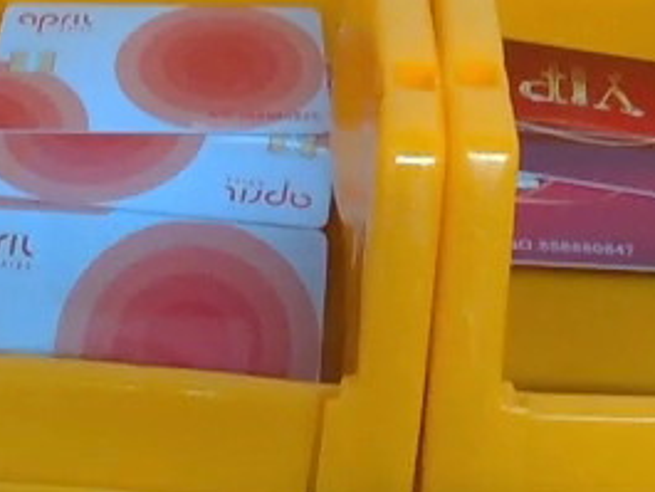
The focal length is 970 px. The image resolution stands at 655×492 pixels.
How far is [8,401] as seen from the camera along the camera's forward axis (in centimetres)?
14.9

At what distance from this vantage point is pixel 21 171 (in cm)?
21.8

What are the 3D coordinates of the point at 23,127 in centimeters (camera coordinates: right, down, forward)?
(-7.2, -2.8, 22.8)

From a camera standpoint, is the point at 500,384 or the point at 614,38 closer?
the point at 500,384

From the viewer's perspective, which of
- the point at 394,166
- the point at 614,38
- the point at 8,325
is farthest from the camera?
the point at 614,38

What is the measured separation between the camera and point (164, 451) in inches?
5.89

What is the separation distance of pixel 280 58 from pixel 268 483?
133 mm

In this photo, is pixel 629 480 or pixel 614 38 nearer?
pixel 629 480

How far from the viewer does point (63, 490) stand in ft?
0.492

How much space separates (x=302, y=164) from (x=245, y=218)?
2.2cm

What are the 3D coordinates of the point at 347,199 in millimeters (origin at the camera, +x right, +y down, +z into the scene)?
(4, -9, 190)

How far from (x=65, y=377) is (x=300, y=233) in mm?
69

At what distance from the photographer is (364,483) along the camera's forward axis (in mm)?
148

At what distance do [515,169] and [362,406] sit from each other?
0.042 meters

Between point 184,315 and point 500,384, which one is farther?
point 184,315

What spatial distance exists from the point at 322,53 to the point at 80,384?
133 mm

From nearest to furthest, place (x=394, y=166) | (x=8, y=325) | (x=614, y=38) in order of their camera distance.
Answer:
(x=394, y=166) → (x=8, y=325) → (x=614, y=38)

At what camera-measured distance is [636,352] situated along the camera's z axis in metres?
0.213

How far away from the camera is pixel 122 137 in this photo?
22.8 cm

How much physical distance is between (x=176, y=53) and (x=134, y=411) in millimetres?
127

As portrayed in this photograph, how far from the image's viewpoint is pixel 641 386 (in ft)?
0.678

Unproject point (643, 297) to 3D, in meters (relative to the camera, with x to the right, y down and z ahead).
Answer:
(0.073, 0.012, 0.225)

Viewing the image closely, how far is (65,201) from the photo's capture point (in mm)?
212
